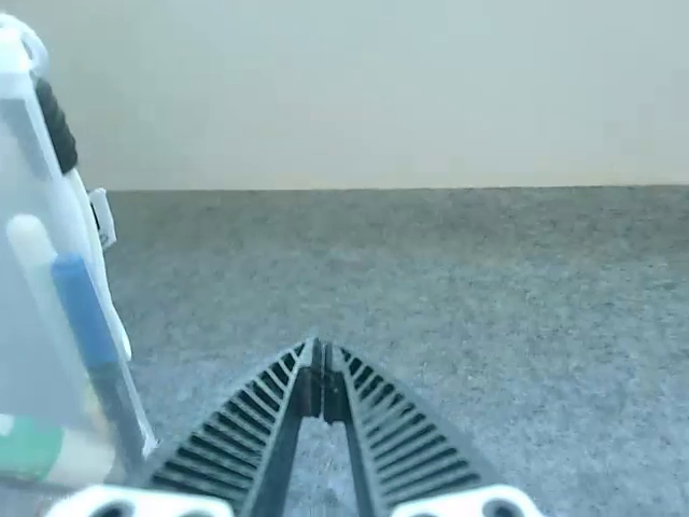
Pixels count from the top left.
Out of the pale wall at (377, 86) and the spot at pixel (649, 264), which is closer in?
the spot at pixel (649, 264)
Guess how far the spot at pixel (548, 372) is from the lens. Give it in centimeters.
27.5 cm
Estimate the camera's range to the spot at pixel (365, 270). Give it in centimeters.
37.4 cm
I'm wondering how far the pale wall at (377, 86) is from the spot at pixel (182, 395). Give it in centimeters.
29.9 cm
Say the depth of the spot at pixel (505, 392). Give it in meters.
0.267 m
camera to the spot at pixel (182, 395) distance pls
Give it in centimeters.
29.0 cm
